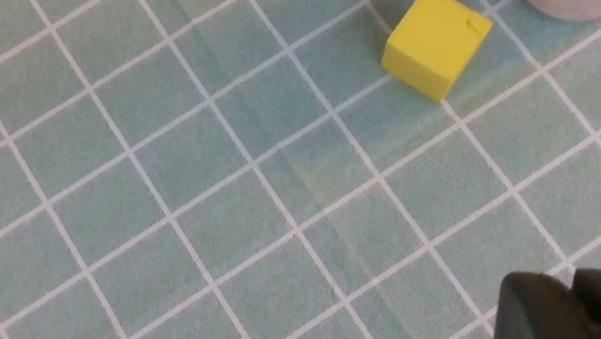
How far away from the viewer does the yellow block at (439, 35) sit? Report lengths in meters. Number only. 0.370
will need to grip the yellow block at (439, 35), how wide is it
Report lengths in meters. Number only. 0.035
